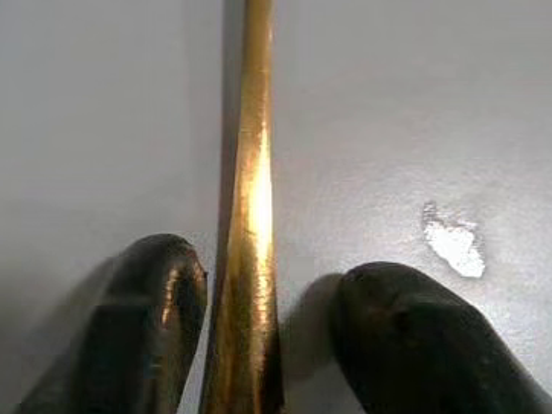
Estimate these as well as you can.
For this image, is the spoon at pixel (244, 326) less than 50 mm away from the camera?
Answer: no
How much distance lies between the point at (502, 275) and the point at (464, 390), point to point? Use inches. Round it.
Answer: 2 in
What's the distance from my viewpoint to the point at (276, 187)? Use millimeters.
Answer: 110 mm
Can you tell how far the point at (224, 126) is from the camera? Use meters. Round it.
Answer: 0.11 m
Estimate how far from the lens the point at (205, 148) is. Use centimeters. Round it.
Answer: 11 cm
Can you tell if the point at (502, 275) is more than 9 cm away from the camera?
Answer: yes
